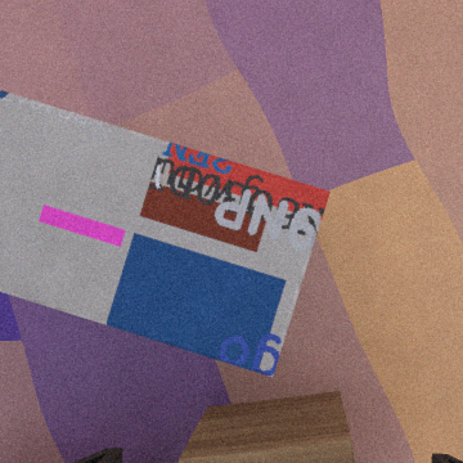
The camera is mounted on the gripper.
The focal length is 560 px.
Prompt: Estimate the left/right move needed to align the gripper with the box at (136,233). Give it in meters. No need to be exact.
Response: From here, 0.03 meters left.

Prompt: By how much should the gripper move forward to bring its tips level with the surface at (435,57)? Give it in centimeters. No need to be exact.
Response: That'd be 2 centimeters.

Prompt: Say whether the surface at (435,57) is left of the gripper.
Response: No.

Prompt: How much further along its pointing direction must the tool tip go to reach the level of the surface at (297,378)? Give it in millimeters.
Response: Around 18 millimeters to go.

